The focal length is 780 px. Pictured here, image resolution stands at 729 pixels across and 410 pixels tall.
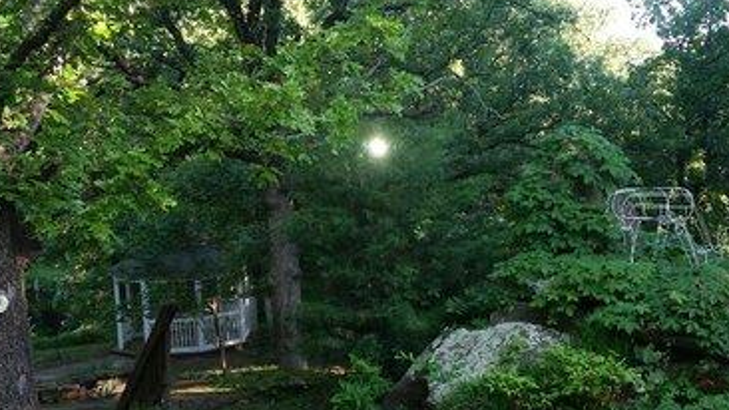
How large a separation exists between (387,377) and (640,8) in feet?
13.2

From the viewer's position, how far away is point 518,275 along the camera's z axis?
4638 millimetres

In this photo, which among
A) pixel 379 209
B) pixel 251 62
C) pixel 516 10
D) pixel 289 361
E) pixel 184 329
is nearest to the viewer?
pixel 251 62

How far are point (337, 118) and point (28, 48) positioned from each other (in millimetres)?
1212

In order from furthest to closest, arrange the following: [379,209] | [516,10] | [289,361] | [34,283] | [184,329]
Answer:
1. [184,329]
2. [34,283]
3. [516,10]
4. [289,361]
5. [379,209]

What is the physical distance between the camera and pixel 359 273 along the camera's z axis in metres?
5.22

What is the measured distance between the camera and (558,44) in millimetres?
7729

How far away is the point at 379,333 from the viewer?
209 inches

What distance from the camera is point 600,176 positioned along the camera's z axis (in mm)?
5234

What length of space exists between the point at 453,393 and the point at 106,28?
239cm

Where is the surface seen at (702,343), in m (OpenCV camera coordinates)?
(1.71, 0.70, 3.82)

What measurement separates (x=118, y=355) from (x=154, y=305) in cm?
264

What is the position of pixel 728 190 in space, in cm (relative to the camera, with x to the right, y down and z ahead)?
(277, -12, 581)

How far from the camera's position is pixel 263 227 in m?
7.39

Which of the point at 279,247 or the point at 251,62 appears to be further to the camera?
the point at 279,247

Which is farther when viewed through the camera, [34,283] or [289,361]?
[34,283]

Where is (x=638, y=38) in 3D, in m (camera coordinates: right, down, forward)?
(2.80, -1.70, 7.89)

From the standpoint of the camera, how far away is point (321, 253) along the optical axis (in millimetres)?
5470

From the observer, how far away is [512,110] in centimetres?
751

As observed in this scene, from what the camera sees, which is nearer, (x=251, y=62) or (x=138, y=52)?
(x=251, y=62)

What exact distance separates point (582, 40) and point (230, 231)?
14.6 ft

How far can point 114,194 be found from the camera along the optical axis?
3169 millimetres

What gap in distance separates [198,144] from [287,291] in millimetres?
3372
